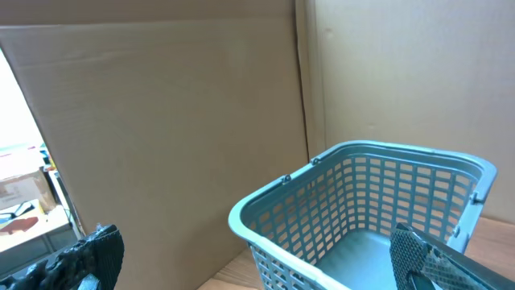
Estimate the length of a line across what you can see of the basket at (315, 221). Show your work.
Actual span ≈ 35.6 cm
Edges: (230, 215), (479, 215)
Span in pixels = 479 - 230 = 249 px
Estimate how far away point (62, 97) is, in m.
0.414
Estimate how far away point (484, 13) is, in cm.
59.1
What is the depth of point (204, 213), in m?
0.639
